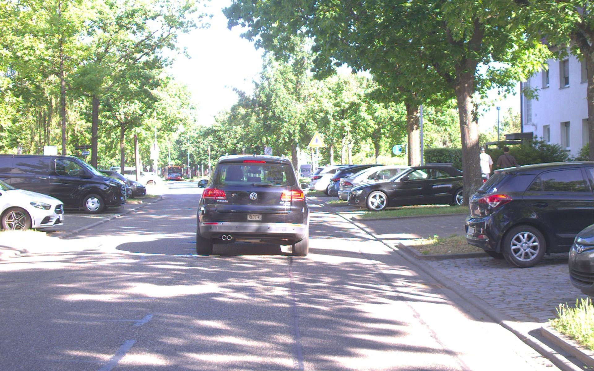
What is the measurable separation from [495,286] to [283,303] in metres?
3.21

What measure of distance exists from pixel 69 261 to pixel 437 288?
629cm

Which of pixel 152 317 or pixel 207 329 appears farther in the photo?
pixel 152 317

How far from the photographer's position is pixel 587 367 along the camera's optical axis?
8052mm

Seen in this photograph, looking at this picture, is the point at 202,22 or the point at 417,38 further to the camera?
the point at 202,22

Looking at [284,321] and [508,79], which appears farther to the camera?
[508,79]

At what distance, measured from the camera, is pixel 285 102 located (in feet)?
258

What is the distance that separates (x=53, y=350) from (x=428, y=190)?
84.7 feet

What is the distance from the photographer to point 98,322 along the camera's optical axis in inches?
394

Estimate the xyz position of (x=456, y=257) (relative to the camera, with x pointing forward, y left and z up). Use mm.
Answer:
(17024, -2590, -1206)

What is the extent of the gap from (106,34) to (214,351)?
37.4 meters

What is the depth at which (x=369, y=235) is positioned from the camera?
22.7m

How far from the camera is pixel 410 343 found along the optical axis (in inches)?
358

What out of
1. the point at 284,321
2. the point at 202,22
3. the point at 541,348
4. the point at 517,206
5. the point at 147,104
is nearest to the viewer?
the point at 541,348

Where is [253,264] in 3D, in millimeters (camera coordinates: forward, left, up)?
(15772, 613, -1219)

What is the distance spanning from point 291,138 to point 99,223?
165 ft

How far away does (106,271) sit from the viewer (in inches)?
587

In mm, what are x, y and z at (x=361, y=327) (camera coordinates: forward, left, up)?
(9962, -626, -1362)

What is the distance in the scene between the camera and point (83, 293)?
1235cm

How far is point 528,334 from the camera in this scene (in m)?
9.73

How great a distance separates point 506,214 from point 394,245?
199 inches

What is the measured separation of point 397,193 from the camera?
33.6 m

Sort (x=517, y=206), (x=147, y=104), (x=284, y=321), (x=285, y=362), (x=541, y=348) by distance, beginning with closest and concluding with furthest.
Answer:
(x=285, y=362) → (x=541, y=348) → (x=284, y=321) → (x=517, y=206) → (x=147, y=104)
